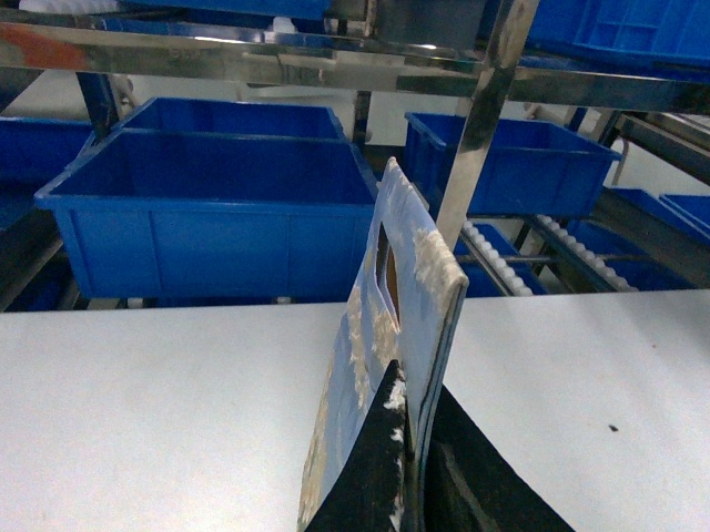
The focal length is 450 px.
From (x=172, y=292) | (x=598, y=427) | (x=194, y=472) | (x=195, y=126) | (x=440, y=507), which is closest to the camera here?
(x=440, y=507)

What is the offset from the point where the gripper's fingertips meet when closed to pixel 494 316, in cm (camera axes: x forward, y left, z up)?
(58.3, -18.4, -4.2)

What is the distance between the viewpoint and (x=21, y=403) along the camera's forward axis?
0.490 meters

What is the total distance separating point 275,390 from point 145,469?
0.157 metres

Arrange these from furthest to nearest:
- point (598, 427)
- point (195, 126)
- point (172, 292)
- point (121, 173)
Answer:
point (195, 126), point (121, 173), point (172, 292), point (598, 427)

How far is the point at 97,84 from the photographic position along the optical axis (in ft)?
3.411

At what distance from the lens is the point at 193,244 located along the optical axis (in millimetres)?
638

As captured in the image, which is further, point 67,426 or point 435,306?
point 67,426

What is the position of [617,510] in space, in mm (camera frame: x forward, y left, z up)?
(487, -274, -260)

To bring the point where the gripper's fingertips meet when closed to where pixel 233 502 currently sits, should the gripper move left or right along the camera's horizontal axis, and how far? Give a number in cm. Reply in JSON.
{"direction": "left", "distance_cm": 14.2}

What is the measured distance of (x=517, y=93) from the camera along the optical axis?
47.5 cm

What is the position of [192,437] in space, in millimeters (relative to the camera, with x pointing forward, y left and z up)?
(485, 192, -179)

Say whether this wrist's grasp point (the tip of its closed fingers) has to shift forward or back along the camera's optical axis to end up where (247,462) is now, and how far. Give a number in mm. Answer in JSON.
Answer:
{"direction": "forward", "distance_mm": 371}

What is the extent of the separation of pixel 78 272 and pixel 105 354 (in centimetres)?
15.2

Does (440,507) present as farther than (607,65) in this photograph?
No

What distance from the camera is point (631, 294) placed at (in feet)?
2.504

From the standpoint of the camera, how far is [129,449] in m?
0.467

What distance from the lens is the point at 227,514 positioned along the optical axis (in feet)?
1.415

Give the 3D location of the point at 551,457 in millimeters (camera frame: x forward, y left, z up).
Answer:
(526, -217, -217)

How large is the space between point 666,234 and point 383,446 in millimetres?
1197

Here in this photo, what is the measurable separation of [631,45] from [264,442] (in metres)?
0.583

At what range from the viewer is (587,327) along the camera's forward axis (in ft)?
2.277

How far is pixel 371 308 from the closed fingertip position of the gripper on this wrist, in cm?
4.3

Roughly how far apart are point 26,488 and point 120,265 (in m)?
0.303

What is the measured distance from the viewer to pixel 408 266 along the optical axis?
4.09 inches

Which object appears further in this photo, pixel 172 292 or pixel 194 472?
pixel 172 292

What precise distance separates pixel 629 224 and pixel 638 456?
0.766m
